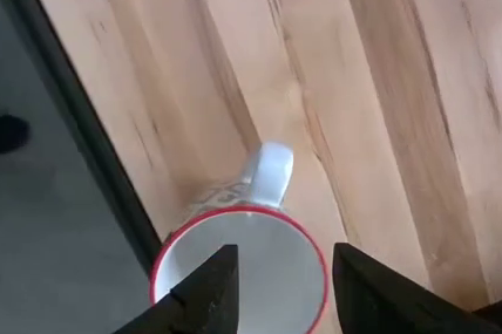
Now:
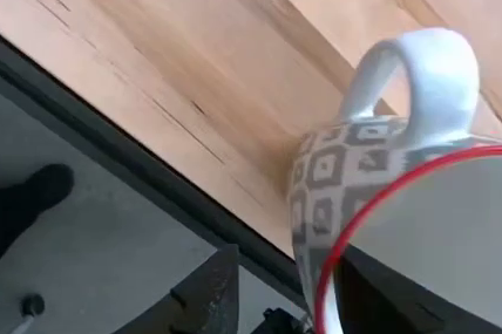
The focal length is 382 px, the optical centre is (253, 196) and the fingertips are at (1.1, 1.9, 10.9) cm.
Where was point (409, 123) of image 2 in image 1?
[250, 188]
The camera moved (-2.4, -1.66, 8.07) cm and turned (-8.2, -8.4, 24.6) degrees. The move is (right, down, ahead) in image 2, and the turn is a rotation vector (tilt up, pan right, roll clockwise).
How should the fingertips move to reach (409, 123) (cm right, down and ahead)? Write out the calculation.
Match in image 1: (250, 188)
Lens distortion: small
Corrected for the turn = (250, 188) rotated by (8.2, 8.4, -24.6) degrees = (290, 124)
Shift in x = 290 − 409 = -119 px
Pixels from centre = 290 − 253 = 37 px
Depth = (focal length × move right − pixels from centre × move ahead) ÷ shift = (382 × (-2.4) − 37 × 8.07) ÷ (-119) = (-916.8 − 298.59) ÷ (-119) = -1215.39 ÷ (-119) = 10.2 cm
Right of the camera = (x − centre x) × depth ÷ focal length = (409 − 253) × 10.2 ÷ 382 = 4.2 cm
Down from the camera = (y − centre y) × depth ÷ focal length = (123 − 196) × 10.2 ÷ 382 = -1.9 cm
Offset = (right, down, depth) − fingertips = (4.2, -1.9, 10.2) − (1.1, 1.9, 10.9) = (3.1, -3.8, -0.7) cm
Would closing now pinch that exact spot? no
